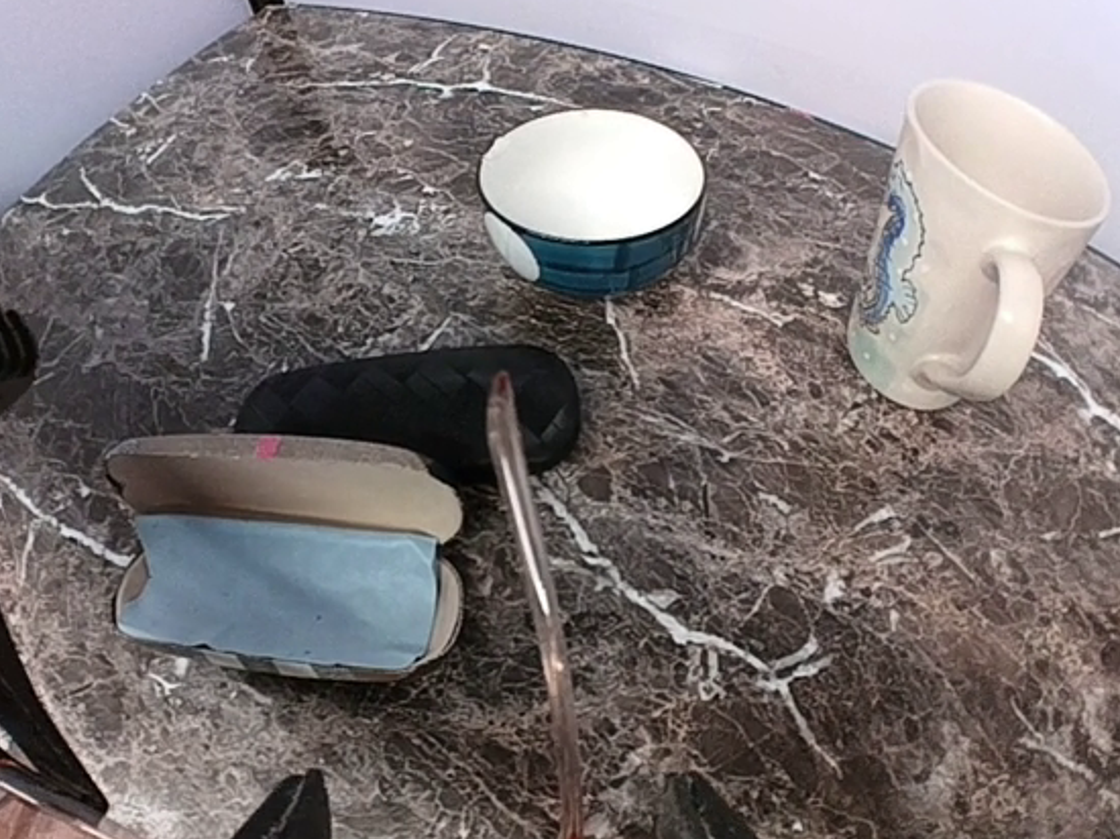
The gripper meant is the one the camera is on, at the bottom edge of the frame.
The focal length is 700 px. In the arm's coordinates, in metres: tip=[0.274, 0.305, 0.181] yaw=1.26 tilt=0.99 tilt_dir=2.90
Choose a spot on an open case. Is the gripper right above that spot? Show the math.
Open case: at (277, 587)
Where the gripper would land: (543, 823)
Offset right in the image ≈ -0.110 m
Offset up in the image ≈ 0.096 m
Image right, in the arm's axes = (cos(yaw), sin(yaw)) = (cos(1.26), sin(1.26)) = (0.306, 0.952)
Image up, in the arm's axes = (-sin(yaw), cos(yaw)) = (-0.952, 0.306)
Move = offset right * image right + offset up * image up = -0.110 * (0.306, 0.952) + 0.096 * (-0.952, 0.306) = (-0.125, -0.075) m
Goal = tip + move = (0.274, 0.305) + (-0.125, -0.075) = (0.149, 0.230) m
Length of the move = sqrt((-0.125)^2 + (-0.075)^2) = 0.146 m
Lined up (within 0.02 m)? 0.146 >= 0.02, so no
